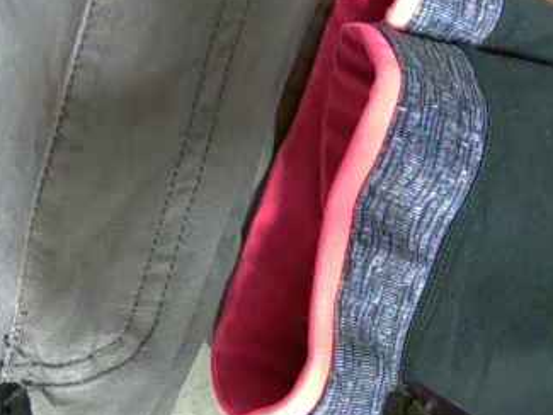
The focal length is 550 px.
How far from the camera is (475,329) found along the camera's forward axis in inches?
8.98

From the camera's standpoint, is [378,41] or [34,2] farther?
[378,41]

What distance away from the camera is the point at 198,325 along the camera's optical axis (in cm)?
16.9

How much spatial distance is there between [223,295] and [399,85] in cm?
8.7

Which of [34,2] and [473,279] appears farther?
[473,279]

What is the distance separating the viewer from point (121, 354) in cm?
15.8

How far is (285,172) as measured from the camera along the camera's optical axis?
19.8cm

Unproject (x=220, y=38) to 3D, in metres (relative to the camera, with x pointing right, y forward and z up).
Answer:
(-0.016, 0.158, 0.048)

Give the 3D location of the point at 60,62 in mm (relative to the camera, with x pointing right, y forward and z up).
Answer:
(-62, 154, 42)

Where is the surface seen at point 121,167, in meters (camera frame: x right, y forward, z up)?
(-0.044, 0.153, 0.011)

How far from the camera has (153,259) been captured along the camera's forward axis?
0.516ft

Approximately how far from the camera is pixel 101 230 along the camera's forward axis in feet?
0.50

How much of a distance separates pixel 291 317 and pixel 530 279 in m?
0.11

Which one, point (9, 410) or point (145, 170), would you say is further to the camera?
point (145, 170)

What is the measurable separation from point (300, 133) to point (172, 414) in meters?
0.11

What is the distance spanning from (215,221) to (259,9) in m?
0.06

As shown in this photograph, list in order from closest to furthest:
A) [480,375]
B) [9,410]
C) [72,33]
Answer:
[9,410], [72,33], [480,375]

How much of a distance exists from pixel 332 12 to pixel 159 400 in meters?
0.16

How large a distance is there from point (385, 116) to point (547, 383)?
0.465 ft

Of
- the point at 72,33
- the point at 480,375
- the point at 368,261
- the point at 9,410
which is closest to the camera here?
the point at 9,410

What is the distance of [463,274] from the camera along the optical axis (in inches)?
8.95

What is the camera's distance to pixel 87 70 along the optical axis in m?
0.15

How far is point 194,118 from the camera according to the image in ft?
0.52
